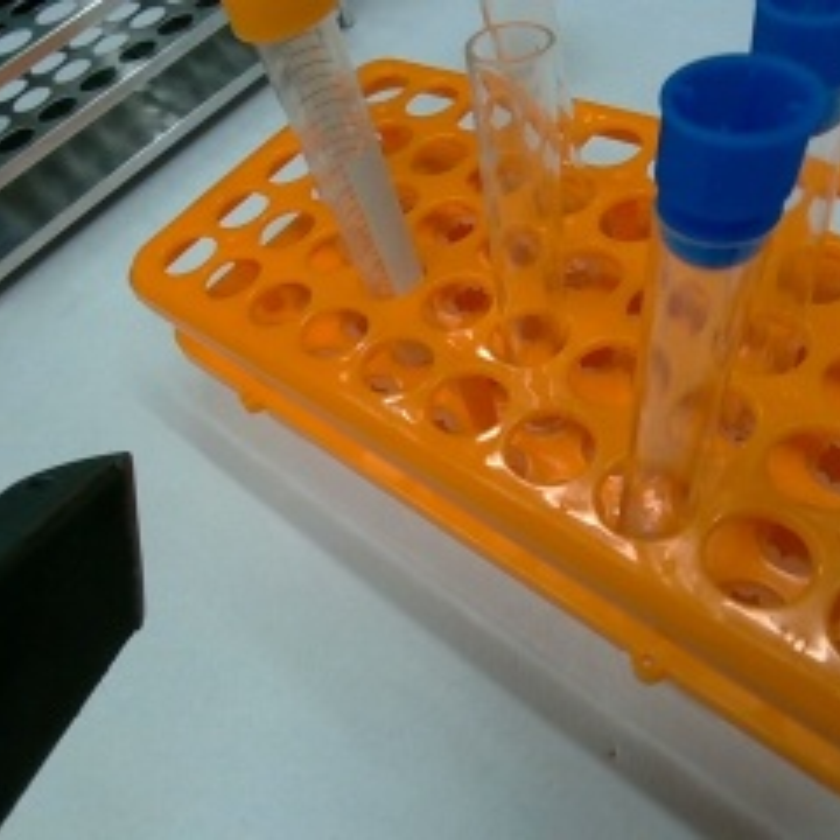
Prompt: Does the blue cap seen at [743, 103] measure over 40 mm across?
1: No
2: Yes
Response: 1

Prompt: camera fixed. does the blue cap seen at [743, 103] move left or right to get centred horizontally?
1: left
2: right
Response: 1

